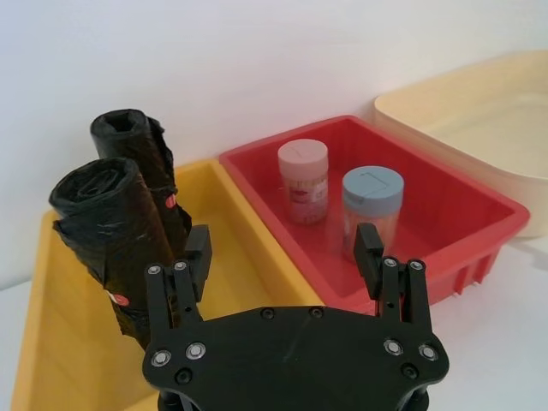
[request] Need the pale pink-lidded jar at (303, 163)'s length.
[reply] roughly 3.5 inches
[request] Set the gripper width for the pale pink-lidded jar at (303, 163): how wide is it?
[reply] roughly 1.7 inches
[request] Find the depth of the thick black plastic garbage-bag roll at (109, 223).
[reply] roughly 6.4 inches
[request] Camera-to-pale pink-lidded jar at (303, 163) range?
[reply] roughly 12.6 inches
